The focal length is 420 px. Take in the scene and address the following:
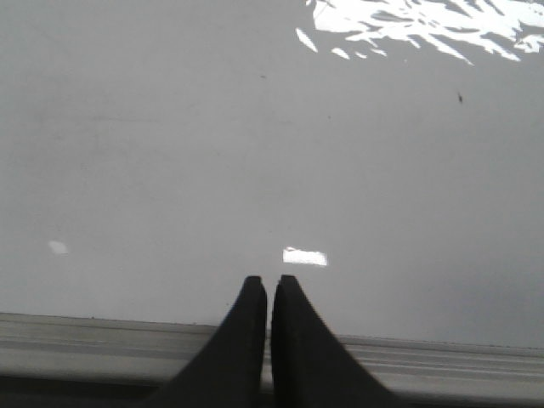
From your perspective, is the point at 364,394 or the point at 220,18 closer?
the point at 364,394

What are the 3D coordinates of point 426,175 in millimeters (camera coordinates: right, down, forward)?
(61, -5, 167)

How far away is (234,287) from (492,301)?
0.330 feet

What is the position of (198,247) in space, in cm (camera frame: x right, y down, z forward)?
(-2.9, 2.3, 16.2)

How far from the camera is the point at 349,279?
16.4 cm

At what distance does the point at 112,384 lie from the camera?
147 mm

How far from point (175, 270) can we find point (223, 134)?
0.056 metres

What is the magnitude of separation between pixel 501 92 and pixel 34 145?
185 mm

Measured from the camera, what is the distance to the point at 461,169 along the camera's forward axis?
168mm

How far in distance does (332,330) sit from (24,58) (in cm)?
16.0

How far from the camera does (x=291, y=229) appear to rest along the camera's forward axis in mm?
164

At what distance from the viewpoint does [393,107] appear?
16.9cm

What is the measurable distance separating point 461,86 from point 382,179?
1.96 inches

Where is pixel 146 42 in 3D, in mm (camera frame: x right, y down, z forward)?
(-50, -57, 167)

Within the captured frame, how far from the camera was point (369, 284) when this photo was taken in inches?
6.45

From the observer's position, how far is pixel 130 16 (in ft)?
0.550

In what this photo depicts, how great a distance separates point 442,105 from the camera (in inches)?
6.67

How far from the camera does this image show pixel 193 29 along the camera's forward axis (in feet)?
0.553

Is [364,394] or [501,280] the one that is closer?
[364,394]

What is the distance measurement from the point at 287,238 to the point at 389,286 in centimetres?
4.4
